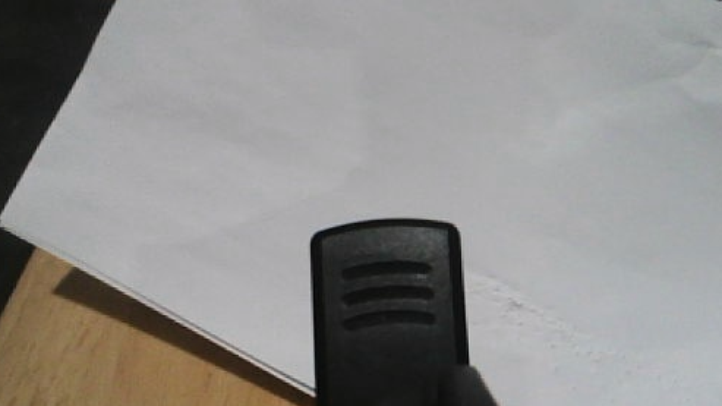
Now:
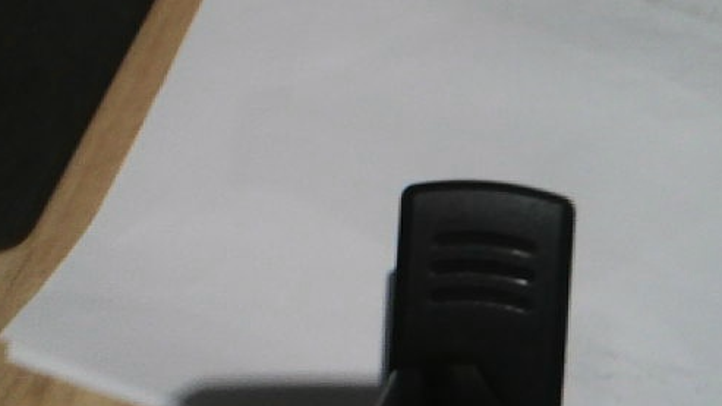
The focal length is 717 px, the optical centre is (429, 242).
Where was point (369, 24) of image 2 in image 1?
[279, 145]
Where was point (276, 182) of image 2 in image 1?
[205, 290]
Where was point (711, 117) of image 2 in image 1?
[587, 183]
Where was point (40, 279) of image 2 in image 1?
out of view
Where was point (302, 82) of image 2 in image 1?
[222, 201]
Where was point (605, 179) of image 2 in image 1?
[505, 246]
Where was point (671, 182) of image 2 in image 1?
[563, 241]
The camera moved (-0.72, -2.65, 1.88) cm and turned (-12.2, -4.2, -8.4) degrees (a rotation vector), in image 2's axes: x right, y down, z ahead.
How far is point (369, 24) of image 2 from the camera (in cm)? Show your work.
Same point in image 1: (279, 145)
Lens distortion: small
Without the rotation = (279, 145) rotated by (12.2, 4.2, 8.4) degrees = (354, -33)
Parallax in y = -33 - 24 = -57 px
Pixels from centre = -33 - 242 = -275 px
Depth = (focal length × move down - pixels from centre × move ahead) / parallax = (717 × (-2.65) - (-275) × 1.88) / (-57) = (-1900.05 - (-517)) / (-57) = -1383.05 / (-57) = 24.3 cm
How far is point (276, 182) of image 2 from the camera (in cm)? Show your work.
Same point in image 1: (205, 290)
Lens distortion: small
Without the rotation = (205, 290) rotated by (12.2, 4.2, 8.4) degrees = (266, 108)
Parallax in y = 108 - 182 = -74 px
Pixels from centre = 108 - 242 = -134 px
Depth = (focal length × move down - pixels from centre × move ahead) / parallax = (717 × (-2.65) - (-134) × 1.88) / (-74) = (-1900.05 - (-251.92)) / (-74) = -1648.13 / (-74) = 22.3 cm
